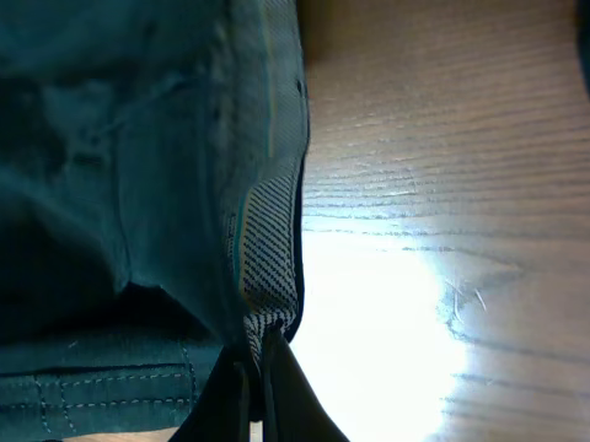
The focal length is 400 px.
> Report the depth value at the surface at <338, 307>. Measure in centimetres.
Roughly 26.5 cm
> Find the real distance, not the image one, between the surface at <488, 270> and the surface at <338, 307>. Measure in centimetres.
Roughly 9.0 cm
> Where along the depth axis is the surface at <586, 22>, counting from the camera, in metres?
Roughly 0.188 m
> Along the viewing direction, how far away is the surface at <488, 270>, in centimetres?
Roughly 23.2 cm
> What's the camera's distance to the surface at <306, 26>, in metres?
Roughly 0.224 m
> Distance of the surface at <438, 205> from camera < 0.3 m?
Yes
